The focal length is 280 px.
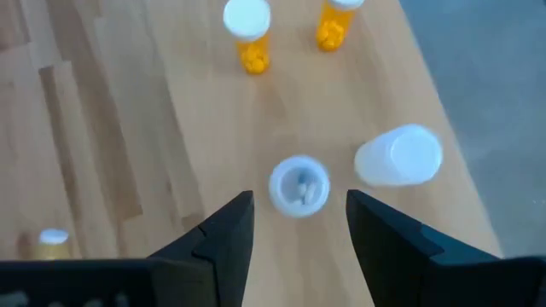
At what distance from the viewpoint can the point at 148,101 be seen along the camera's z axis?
36.5 cm

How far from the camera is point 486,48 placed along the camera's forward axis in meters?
1.262

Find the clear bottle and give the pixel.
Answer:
(299, 184)

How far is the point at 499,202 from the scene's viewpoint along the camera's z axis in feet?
3.860

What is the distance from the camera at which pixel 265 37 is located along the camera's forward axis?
6.85 inches

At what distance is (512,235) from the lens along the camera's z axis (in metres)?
1.160

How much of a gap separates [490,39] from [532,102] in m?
0.342

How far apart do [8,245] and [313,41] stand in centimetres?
43.8

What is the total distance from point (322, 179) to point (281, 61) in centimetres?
11.6

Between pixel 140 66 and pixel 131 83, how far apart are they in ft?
0.085

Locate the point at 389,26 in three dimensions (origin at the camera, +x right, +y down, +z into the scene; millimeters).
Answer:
(90, -104, 223)

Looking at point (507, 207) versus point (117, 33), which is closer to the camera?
point (117, 33)

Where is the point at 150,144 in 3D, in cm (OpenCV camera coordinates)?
(-16.7, -1.2, 35.9)

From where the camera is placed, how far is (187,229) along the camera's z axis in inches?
13.66

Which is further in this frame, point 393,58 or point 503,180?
point 503,180

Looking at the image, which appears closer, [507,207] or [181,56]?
[181,56]

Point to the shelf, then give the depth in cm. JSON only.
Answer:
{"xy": [154, 128], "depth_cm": 36.1}

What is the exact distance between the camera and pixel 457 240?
0.065m

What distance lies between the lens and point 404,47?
22.0 cm
